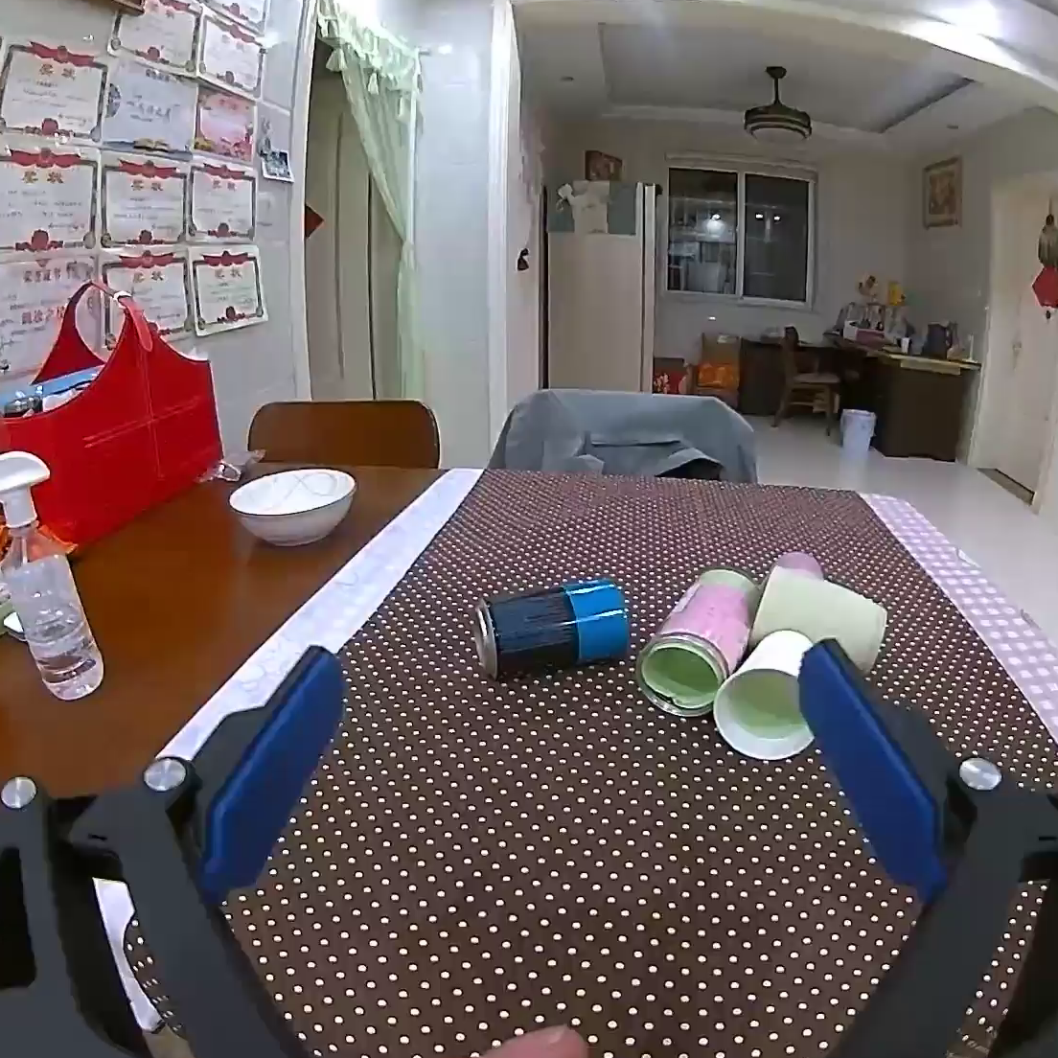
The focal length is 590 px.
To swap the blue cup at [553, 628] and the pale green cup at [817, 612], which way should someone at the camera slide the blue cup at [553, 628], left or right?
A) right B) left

A

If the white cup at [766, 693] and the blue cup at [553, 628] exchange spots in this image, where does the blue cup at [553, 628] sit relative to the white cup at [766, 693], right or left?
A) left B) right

B

